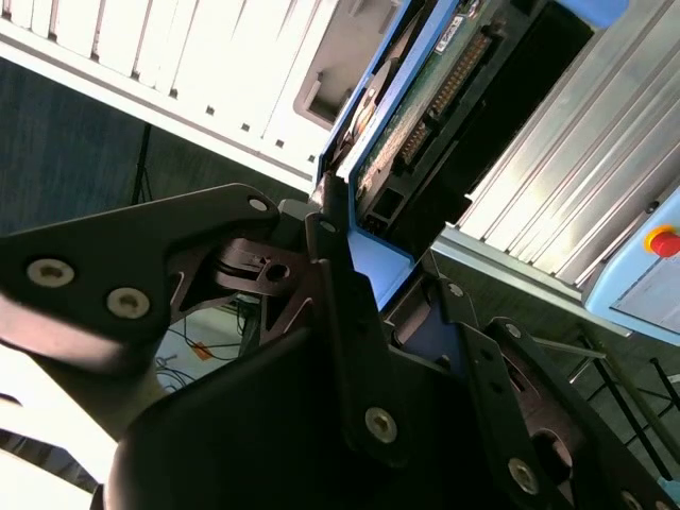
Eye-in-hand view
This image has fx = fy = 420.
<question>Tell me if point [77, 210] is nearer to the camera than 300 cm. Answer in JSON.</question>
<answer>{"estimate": true}</answer>
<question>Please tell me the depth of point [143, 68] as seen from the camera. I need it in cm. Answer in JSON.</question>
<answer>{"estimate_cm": 41.9}</answer>
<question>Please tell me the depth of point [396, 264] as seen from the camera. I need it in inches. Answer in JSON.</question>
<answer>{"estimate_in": 5.3}</answer>
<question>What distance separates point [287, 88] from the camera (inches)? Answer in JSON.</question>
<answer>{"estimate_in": 17.0}</answer>
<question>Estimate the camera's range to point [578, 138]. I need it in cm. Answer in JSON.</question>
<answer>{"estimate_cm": 46.3}</answer>
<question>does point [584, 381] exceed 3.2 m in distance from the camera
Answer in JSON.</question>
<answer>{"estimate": false}</answer>
